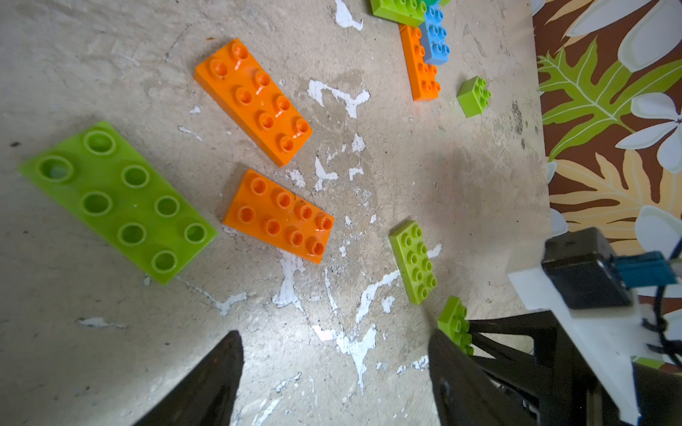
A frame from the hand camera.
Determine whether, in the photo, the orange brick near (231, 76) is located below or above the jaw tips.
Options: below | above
above
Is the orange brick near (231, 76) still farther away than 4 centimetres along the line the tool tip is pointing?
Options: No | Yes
Yes
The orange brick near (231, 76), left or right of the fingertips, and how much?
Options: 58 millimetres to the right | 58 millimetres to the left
58 millimetres to the left
